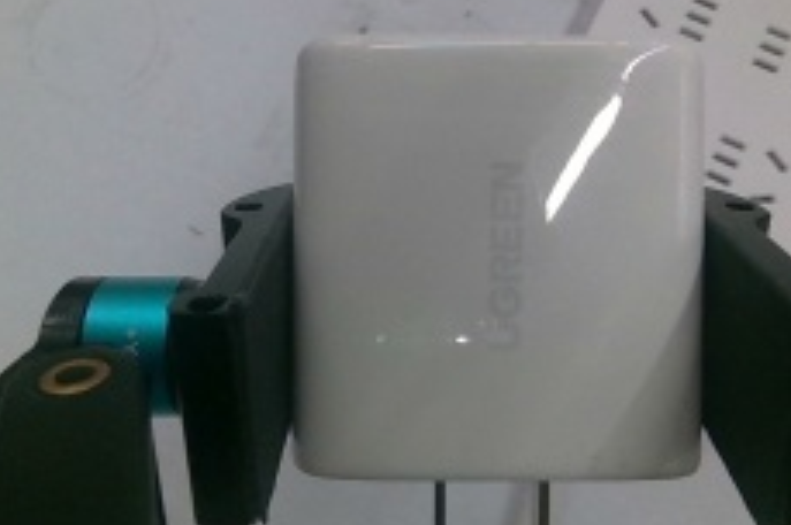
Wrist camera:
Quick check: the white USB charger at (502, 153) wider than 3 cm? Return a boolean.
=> true
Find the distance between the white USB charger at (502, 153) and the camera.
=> about 9.2 cm
